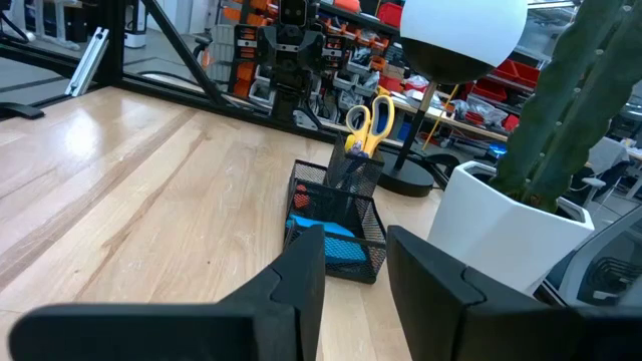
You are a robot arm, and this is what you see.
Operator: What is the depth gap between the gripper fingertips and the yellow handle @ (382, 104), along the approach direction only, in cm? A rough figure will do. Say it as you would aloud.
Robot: Thirty-nine centimetres.
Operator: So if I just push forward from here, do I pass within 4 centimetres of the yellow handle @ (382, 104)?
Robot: No.
